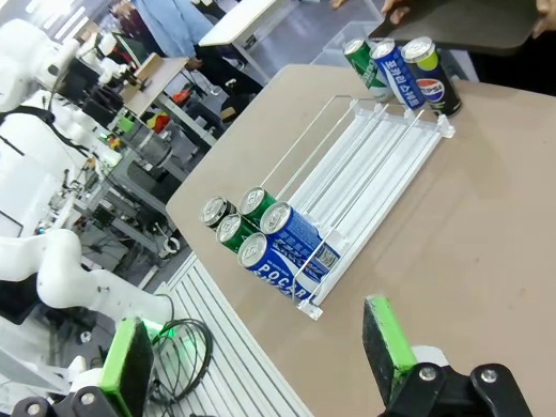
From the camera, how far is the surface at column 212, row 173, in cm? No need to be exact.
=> approx. 107 cm
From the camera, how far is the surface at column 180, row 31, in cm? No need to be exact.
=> approx. 210 cm
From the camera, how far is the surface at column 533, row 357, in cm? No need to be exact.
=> approx. 34 cm
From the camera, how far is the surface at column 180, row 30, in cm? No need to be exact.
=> approx. 210 cm
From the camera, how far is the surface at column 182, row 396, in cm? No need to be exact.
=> approx. 85 cm
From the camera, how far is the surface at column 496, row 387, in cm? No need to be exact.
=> approx. 8 cm
